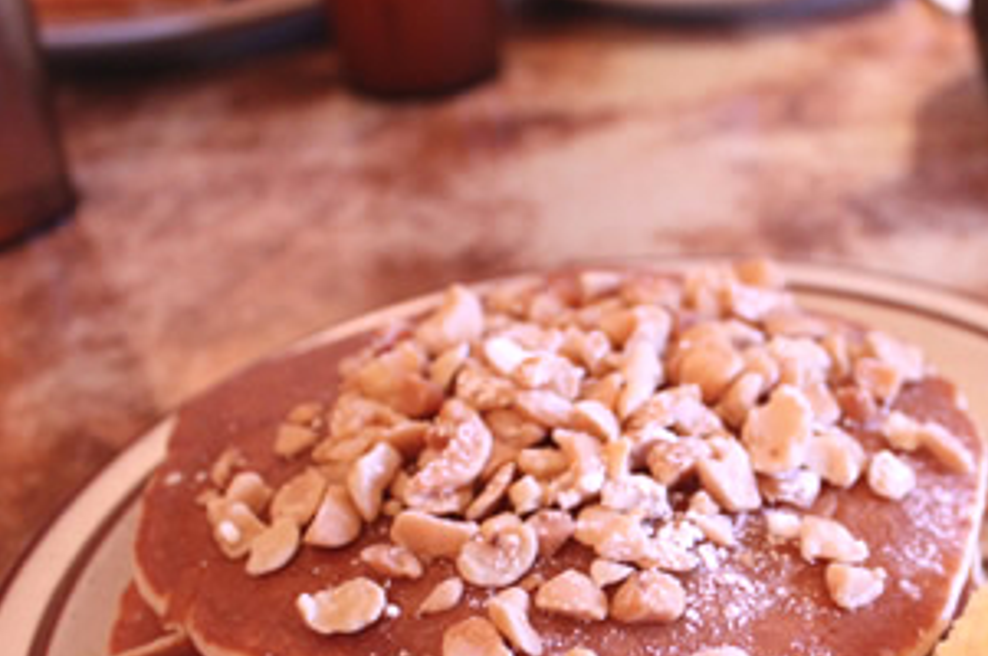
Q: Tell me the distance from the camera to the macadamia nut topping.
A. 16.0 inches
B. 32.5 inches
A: A. 16.0 inches
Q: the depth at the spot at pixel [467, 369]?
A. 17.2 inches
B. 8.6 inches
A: A. 17.2 inches
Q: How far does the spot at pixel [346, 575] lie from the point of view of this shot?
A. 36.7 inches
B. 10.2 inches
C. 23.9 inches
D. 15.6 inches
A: D. 15.6 inches
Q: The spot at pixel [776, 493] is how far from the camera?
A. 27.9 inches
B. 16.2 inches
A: B. 16.2 inches
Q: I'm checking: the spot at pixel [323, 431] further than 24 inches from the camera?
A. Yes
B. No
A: B. No
